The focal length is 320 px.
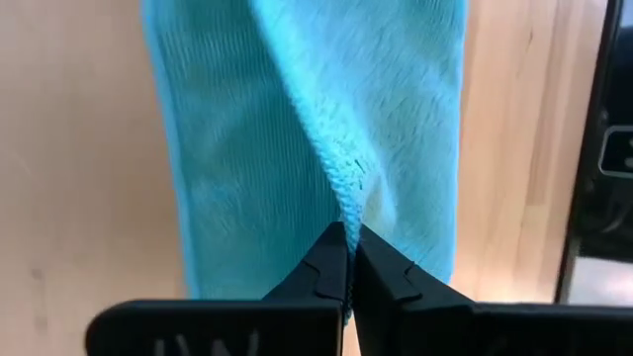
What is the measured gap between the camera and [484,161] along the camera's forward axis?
22.6 cm

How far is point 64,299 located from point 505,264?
289mm

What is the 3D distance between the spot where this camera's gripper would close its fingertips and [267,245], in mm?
39

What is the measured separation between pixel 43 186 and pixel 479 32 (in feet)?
0.78

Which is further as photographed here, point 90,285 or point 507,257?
point 507,257

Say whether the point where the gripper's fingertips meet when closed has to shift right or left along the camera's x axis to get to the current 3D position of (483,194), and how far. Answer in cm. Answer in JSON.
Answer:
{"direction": "right", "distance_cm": 10.9}

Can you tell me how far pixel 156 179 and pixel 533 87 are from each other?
0.27 meters

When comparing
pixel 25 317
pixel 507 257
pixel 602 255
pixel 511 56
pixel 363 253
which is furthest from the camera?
pixel 602 255

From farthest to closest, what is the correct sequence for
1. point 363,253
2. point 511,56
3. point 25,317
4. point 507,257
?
point 507,257 → point 511,56 → point 25,317 → point 363,253

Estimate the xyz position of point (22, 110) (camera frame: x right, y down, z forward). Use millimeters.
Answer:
(-89, -21, 95)

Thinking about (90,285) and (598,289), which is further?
(598,289)

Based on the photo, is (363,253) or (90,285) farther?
(90,285)

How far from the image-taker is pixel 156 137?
0.12m

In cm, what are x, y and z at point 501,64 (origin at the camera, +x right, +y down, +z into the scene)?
(12.7, -8.1, 22.1)

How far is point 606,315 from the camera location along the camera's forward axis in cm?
3.5

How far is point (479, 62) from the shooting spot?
207 mm

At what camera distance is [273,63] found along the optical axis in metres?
0.12

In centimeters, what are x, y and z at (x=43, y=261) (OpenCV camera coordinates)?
(-8.9, 2.6, 10.2)

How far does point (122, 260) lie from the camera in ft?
0.38

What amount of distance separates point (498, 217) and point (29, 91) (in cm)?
27.8

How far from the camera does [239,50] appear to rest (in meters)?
0.12

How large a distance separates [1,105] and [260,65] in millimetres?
79

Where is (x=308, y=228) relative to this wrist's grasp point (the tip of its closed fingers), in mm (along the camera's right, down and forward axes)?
(-15, 0, 19)

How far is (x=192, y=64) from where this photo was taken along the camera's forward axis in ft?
0.38

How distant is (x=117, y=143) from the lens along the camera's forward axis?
0.11 metres

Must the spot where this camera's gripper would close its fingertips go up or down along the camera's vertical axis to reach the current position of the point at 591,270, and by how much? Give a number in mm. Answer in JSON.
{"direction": "down", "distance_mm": 74}

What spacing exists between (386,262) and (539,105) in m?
0.26
